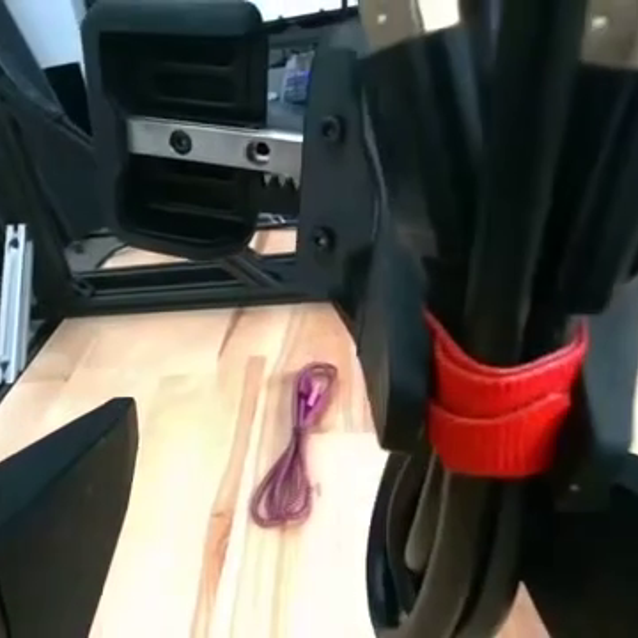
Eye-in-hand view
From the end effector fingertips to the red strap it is 47 mm.
